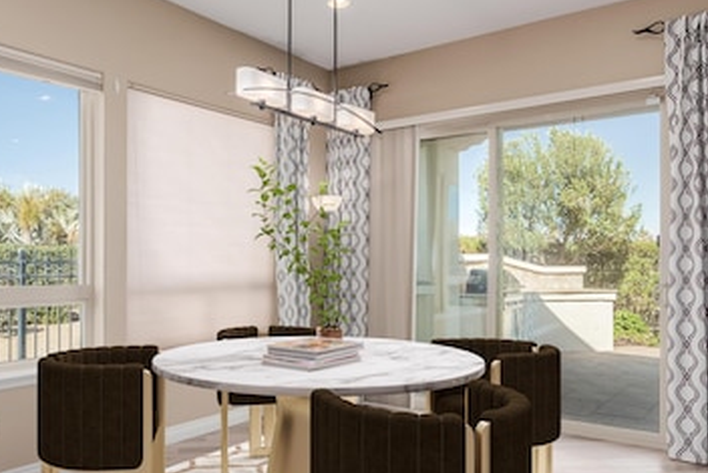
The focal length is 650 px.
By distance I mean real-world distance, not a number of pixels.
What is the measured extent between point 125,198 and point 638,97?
131 inches

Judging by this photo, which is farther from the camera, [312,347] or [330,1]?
[330,1]

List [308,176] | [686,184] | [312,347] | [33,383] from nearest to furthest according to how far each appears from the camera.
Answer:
1. [312,347]
2. [33,383]
3. [686,184]
4. [308,176]

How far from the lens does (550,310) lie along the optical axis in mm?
4803

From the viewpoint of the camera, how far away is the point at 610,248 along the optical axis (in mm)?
4606

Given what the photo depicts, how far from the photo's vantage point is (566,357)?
4762mm

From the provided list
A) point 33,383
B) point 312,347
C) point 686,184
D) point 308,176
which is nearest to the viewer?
point 312,347

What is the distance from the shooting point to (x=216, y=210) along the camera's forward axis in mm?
4510

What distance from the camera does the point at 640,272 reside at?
450 centimetres

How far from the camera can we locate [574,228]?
4.73 meters

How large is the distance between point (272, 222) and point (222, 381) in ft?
9.25

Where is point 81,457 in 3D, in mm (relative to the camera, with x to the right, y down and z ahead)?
(-1015, 823, 2296)

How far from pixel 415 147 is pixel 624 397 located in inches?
92.9

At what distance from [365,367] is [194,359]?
682 millimetres

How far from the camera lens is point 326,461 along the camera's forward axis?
1.81 meters

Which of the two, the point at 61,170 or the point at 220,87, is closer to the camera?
the point at 61,170

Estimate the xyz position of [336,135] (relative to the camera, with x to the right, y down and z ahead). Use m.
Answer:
(-0.16, -0.84, 5.52)

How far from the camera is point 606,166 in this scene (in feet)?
15.2

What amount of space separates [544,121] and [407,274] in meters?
1.53

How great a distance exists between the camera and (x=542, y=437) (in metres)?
2.82

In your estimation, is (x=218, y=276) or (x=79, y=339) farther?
(x=218, y=276)

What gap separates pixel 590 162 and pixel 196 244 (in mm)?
2780

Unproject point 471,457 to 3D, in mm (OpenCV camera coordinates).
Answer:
(293, 563, 1660)
